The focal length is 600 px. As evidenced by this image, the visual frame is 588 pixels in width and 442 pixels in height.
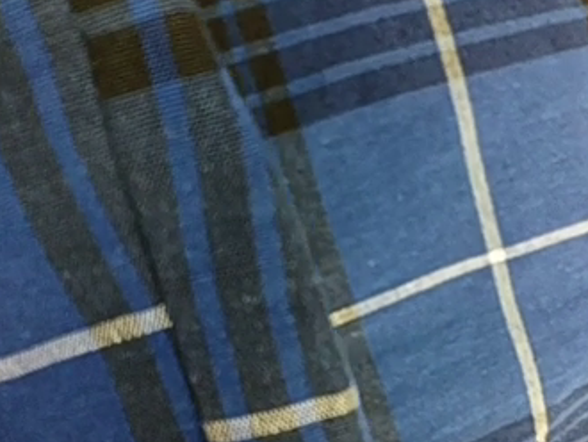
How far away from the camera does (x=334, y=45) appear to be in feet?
0.408

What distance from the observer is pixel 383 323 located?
0.136 metres

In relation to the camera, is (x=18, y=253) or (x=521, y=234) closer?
(x=18, y=253)

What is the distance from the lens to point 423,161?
0.429ft

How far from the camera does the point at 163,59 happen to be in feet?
0.311

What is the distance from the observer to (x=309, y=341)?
0.095 meters

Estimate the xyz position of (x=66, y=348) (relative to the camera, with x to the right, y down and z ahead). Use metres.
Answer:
(-0.037, 0.020, 0.091)

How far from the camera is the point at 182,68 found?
9.6 cm

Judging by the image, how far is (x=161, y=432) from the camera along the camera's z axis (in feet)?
0.306

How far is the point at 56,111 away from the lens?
0.090 metres

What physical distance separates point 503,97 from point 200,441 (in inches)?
3.81

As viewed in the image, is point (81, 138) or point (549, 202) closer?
point (81, 138)

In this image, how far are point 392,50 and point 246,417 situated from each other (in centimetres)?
8.2

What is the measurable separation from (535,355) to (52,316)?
11.2 cm

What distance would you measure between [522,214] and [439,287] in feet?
0.087

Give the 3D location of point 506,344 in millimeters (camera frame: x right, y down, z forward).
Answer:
(52, 31, 138)

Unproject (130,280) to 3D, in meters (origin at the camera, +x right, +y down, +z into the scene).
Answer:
(-0.026, 0.009, 0.093)

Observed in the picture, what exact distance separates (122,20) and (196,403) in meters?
0.063

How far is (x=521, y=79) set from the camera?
0.128 m

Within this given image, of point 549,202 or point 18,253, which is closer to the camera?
point 18,253
